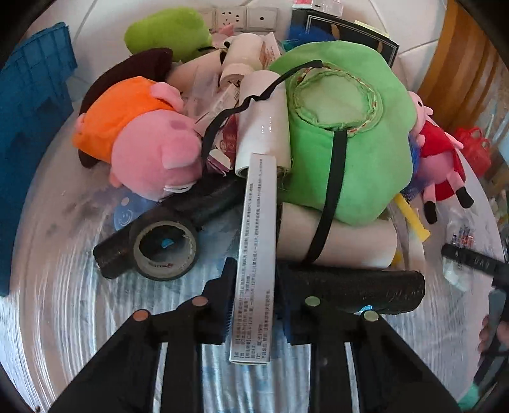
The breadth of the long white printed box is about 2 centimetres.
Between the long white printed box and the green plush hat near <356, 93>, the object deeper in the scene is the green plush hat.
